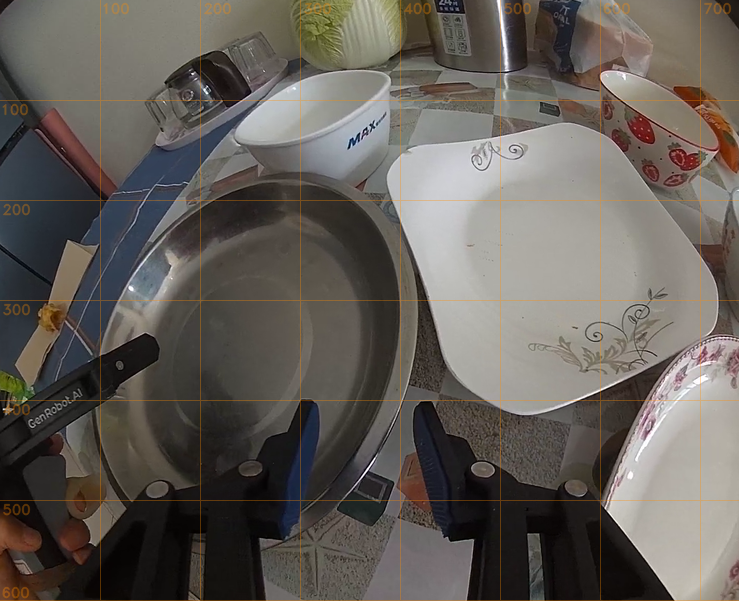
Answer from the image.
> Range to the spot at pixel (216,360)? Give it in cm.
18.0
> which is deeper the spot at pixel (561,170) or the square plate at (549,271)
spot at pixel (561,170)
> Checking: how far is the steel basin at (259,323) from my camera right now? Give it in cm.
18.5
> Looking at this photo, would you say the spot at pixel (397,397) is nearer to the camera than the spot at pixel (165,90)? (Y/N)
Y
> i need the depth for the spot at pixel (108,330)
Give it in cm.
18.3
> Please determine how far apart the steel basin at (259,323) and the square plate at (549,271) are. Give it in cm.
16.9
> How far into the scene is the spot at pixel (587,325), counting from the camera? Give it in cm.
12.9
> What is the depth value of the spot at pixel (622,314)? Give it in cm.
12.5
